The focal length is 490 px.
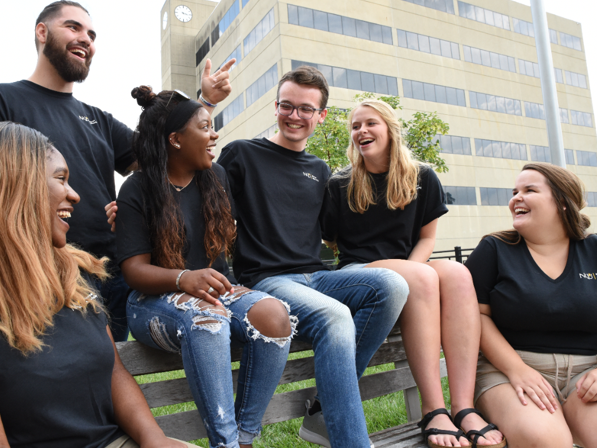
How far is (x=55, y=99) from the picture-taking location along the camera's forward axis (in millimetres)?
3122

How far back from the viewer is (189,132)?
2.80 m

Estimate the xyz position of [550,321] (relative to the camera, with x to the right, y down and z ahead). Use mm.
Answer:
(1362, 527, 2689)

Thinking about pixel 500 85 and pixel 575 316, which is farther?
pixel 500 85

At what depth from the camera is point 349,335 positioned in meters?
2.34

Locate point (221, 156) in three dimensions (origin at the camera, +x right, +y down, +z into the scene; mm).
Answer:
(-515, -451, 3270)

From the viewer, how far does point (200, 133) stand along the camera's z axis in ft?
9.20

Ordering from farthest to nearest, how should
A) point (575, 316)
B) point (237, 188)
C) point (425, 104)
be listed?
point (425, 104)
point (237, 188)
point (575, 316)

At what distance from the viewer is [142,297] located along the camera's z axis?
2.45 meters

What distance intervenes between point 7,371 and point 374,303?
5.54 ft

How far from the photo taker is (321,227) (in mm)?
3449

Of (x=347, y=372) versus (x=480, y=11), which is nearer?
(x=347, y=372)

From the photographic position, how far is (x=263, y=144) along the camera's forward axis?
339 centimetres

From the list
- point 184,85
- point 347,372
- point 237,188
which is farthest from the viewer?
point 184,85

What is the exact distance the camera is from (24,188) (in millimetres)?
1691

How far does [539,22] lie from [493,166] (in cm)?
2938

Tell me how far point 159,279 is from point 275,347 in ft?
2.08

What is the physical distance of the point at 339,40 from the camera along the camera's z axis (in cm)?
2913

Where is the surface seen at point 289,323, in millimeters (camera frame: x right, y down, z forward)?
(-40, 452, 2235)

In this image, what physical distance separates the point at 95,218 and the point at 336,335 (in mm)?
1639

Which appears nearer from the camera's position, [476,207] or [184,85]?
[476,207]

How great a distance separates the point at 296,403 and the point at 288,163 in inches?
60.2

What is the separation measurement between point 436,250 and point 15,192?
30.5 m
